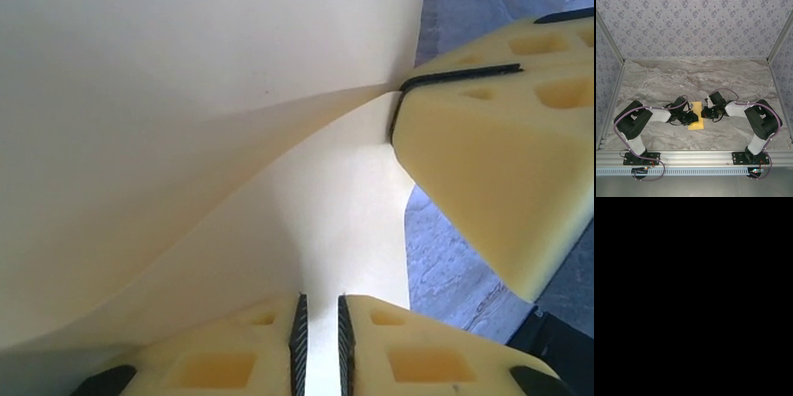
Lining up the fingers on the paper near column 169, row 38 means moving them 18 millimetres to the left and 59 millimetres up.
